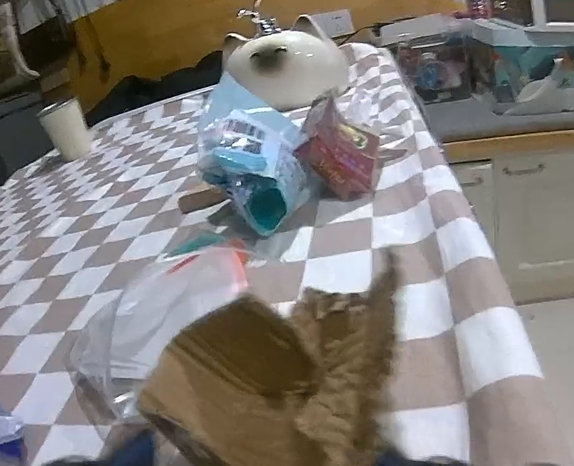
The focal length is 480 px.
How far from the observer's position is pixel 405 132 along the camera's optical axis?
0.415 m

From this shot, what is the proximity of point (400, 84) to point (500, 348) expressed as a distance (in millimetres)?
482

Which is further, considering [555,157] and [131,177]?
[555,157]

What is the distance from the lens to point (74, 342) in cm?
26.3

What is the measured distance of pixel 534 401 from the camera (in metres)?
0.145

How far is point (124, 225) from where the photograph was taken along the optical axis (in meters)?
0.423

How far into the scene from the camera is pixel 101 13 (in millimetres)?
1535

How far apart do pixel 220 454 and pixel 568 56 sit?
46.31 inches

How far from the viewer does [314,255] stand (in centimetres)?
28.5

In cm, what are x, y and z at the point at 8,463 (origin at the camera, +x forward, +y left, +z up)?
(17.8, 12.9, -10.2)

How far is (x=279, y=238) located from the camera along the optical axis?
317 millimetres

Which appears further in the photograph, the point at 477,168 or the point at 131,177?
the point at 477,168

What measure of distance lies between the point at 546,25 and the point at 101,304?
1.083m

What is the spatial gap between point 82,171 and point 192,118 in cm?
18.7

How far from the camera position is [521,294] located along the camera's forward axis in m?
1.234

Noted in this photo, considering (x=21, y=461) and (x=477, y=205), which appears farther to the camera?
(x=477, y=205)

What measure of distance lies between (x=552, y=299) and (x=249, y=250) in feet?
4.015

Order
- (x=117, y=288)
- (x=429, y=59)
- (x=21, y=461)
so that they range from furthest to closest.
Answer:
(x=429, y=59) > (x=117, y=288) > (x=21, y=461)

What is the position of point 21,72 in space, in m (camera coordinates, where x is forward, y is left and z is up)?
(1.539, 0.959, 0.638)

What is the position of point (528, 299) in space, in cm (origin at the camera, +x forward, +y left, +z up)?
(124.1, -68.6, -16.4)

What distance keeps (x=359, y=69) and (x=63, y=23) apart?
133.9 centimetres

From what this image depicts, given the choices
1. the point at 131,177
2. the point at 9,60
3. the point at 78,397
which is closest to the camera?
the point at 78,397

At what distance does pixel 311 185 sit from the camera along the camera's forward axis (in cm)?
33.5
